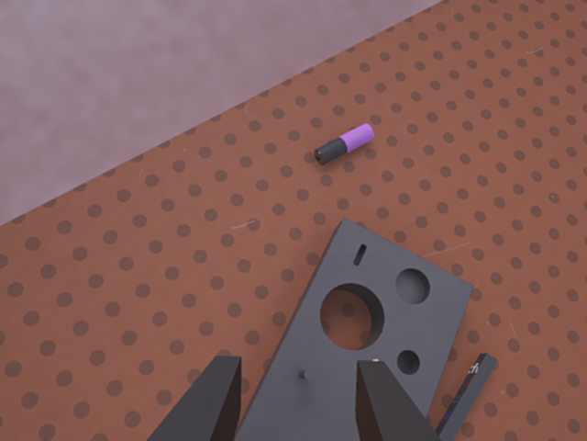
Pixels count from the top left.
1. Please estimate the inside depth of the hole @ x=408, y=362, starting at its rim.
16 millimetres.
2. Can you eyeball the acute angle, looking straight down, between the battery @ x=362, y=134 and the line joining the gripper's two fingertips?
34 deg.
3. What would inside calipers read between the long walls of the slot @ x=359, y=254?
5 millimetres.
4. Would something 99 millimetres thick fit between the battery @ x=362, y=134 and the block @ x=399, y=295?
No.
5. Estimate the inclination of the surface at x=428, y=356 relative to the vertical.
90 deg.
